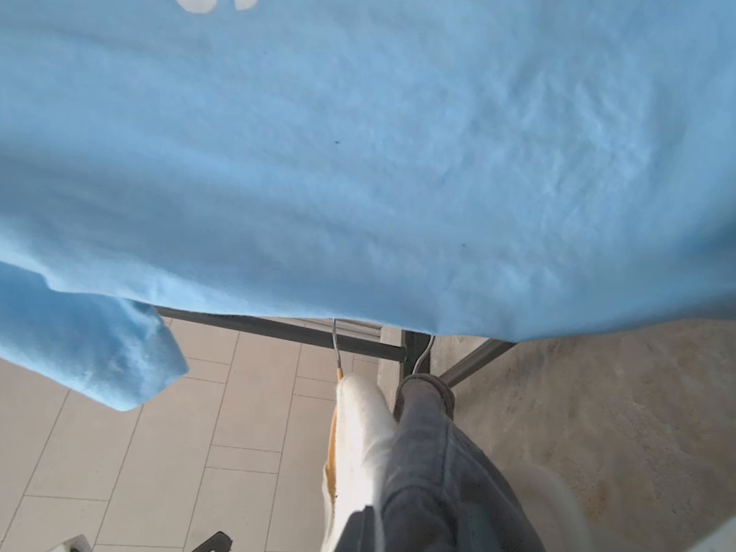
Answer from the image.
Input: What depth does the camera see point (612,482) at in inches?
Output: 10
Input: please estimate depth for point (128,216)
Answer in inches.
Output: 7
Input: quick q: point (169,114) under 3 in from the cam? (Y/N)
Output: N
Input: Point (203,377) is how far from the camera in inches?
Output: 33
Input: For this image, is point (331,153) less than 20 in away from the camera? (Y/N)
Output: Y
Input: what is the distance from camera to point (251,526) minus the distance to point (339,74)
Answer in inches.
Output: 23
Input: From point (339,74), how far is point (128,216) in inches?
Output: 4
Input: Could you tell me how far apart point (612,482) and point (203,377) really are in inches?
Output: 30
